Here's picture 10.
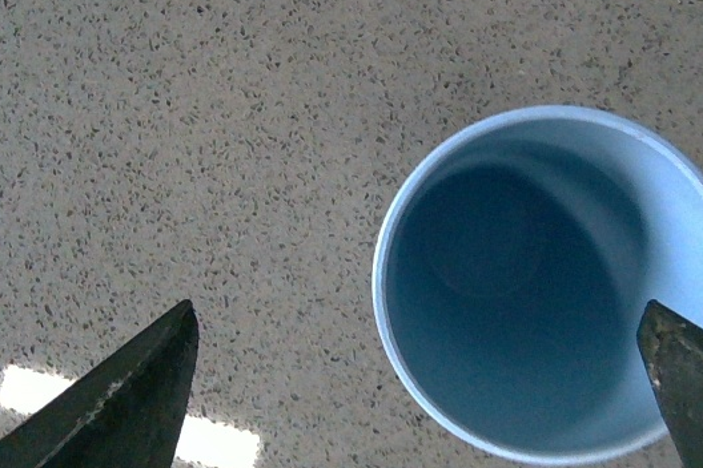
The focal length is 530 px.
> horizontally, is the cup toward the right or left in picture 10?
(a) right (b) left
a
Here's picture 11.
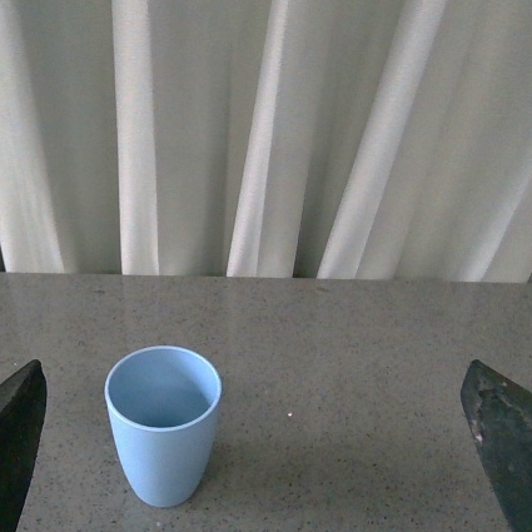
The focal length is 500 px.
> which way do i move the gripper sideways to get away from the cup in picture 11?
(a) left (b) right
b
